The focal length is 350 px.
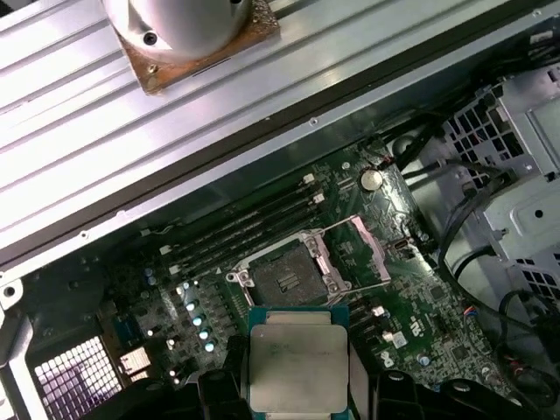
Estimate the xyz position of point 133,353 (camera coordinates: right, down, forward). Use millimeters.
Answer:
(-125, 121, 297)

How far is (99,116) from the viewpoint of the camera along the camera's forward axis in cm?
36.1

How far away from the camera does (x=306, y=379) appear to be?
148mm

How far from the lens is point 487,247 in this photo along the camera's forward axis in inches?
13.32

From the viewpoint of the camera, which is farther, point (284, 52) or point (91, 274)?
point (284, 52)

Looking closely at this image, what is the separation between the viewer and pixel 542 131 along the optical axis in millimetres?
253

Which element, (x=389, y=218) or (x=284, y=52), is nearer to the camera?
(x=389, y=218)

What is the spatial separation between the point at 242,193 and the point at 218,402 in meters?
0.239

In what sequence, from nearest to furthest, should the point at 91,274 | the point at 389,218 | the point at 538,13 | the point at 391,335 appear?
the point at 538,13
the point at 91,274
the point at 391,335
the point at 389,218

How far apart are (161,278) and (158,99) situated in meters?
0.185

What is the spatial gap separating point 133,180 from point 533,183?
1.150 feet

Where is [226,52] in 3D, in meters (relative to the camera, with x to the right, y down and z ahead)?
(-0.054, -0.166, 0.357)

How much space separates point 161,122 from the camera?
0.360 meters

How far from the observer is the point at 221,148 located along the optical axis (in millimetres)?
185

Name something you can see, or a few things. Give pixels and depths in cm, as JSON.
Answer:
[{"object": "cpu cover", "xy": [360, 252], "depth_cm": 32.9}]

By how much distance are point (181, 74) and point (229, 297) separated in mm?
229

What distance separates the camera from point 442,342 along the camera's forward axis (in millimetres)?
321

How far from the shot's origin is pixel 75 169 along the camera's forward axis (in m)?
0.357
